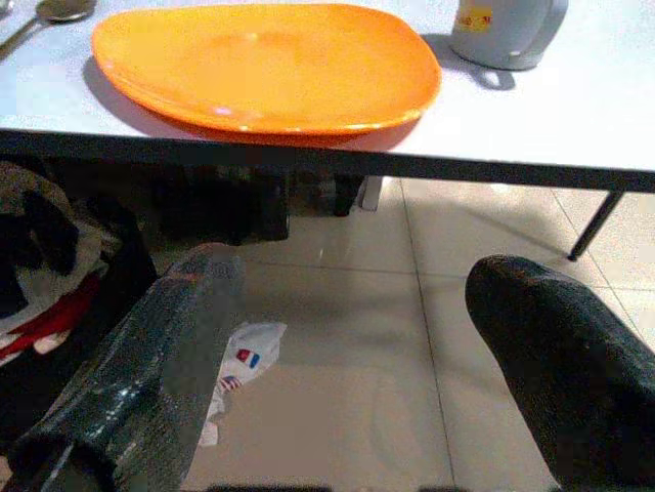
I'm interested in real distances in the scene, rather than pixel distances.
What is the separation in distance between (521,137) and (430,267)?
2.849 feet

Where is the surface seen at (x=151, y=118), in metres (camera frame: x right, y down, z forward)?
(-0.099, -0.069, 0.233)

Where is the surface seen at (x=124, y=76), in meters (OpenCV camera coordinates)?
(-0.119, -0.096, 0.241)

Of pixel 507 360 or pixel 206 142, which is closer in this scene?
pixel 507 360

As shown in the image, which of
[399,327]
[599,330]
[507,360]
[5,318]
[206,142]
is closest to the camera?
[599,330]

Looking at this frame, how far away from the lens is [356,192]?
121.5 centimetres

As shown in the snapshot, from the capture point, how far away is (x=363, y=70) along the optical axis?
290 millimetres

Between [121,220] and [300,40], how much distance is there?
62.7cm

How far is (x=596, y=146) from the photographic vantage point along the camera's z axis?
0.834 ft

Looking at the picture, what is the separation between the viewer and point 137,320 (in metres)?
0.07

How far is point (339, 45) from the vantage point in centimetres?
32.3

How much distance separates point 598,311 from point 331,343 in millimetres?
873

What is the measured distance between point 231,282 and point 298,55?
10.31 inches

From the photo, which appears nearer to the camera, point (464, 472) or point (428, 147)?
point (428, 147)

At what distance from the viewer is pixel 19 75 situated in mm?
264

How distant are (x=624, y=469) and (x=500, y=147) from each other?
0.22 metres

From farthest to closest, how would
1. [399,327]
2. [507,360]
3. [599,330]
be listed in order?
[399,327] > [507,360] > [599,330]

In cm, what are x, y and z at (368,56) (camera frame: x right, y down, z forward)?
(3.1, -13.7, 30.7)

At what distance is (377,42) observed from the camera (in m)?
0.32

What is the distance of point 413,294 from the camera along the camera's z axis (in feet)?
3.37

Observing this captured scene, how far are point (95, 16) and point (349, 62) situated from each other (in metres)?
0.22

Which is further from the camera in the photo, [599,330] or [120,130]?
[120,130]

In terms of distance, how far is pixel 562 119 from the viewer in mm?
277
